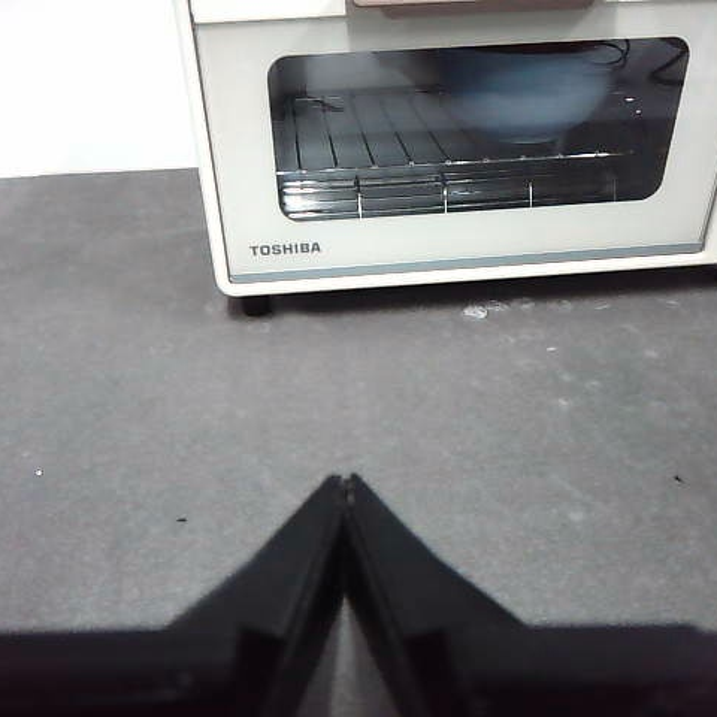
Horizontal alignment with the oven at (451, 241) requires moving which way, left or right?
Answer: Right, judging by the image.
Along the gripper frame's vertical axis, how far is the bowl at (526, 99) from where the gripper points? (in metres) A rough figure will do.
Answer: It's 0.07 m up in the gripper's frame.
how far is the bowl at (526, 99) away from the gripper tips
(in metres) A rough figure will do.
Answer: 0.31 m, roughly.
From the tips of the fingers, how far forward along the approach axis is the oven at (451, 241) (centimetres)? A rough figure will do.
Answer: Approximately 30 cm.
